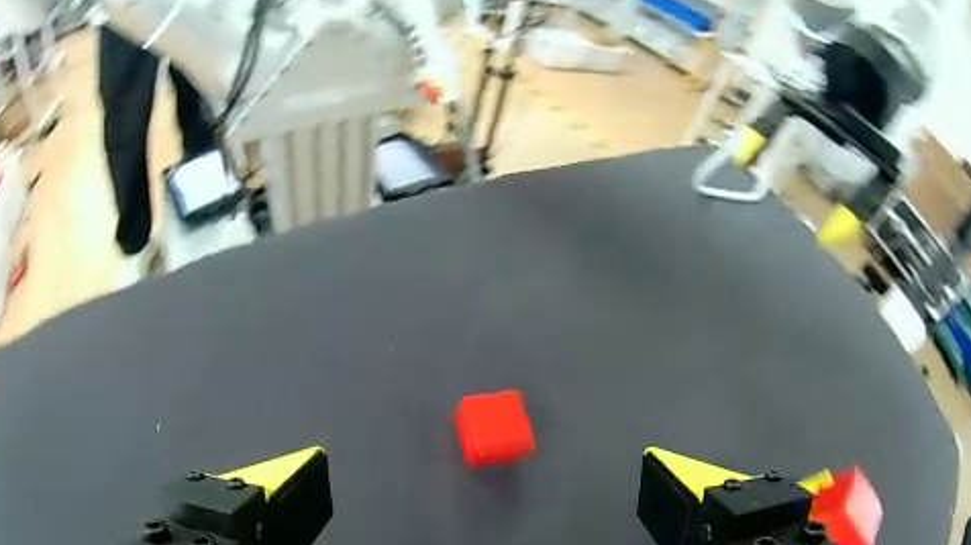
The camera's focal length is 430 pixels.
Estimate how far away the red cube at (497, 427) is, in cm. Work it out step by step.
True size: about 3.6 cm
Edges: (460, 436), (530, 420)
Size in pixels = sqrt((530 - 460)^2 + (436 - 420)^2) = 72 px
Depth = focal length * true size / size in pixels = 430 * 3.6 / 72 = 21.5 cm
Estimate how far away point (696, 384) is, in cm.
28.8
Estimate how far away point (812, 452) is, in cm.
27.3
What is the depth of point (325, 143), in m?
0.55
